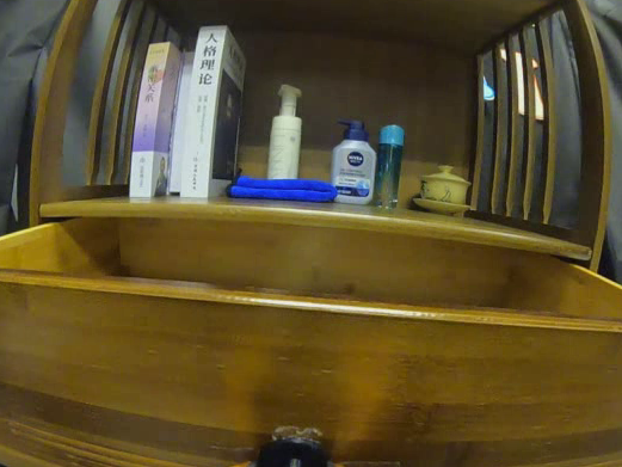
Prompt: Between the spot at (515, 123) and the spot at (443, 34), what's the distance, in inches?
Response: 9.3 in

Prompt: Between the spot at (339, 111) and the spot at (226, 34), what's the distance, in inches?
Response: 10.6 in

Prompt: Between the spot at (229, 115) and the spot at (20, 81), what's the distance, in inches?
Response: 26.6 in

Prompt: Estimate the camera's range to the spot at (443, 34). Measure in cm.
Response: 56.5 cm

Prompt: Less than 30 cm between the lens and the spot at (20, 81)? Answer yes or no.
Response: no

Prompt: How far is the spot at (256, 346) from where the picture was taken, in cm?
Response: 12.4 cm

